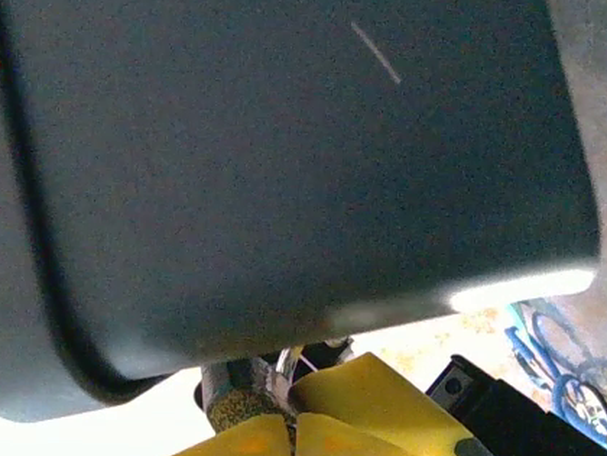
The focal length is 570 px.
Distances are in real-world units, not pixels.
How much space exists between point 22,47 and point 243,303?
2.05 inches

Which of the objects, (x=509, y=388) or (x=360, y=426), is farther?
(x=509, y=388)

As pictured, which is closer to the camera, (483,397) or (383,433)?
(383,433)

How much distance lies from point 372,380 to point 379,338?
1.962 ft

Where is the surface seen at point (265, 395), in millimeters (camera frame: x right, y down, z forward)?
(-8, 35, 118)

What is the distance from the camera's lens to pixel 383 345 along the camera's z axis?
72.1cm

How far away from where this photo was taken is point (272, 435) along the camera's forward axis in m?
0.082

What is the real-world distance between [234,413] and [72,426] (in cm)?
72.0

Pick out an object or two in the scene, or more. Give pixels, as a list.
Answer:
- key [285,374]

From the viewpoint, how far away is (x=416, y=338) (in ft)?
2.344

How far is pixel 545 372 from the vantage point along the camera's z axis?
0.523 meters

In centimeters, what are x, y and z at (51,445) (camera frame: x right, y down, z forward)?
(-32.7, 28.1, 72.2)

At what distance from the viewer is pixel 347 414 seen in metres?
0.127

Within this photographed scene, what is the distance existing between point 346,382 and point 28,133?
3.53 inches

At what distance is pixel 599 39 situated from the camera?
0.125 metres

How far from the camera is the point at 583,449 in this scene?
0.160 metres

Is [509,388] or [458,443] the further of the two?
[509,388]

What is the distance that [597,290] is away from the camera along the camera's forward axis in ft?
0.862
